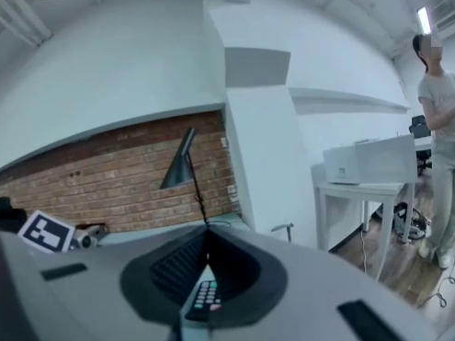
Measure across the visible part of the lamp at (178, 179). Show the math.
Actual span ~ 13.2 cm
Opposite edges: (162, 182), (195, 177)
Span in the image = sqrt((195 - 162)**2 + (182 - 177)**2) = 33 px
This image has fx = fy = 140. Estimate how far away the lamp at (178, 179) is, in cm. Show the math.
Distance = focal length * actual span / span in the image = 140 * 13.2 / 33 = 56.0 cm
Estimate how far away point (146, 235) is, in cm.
66.6
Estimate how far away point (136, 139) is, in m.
0.785
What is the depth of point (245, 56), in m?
0.583
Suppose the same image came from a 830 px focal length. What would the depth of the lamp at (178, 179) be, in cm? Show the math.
Distance = focal length * actual span / span in the image = 830 * 13.2 / 33 = 332.0 cm
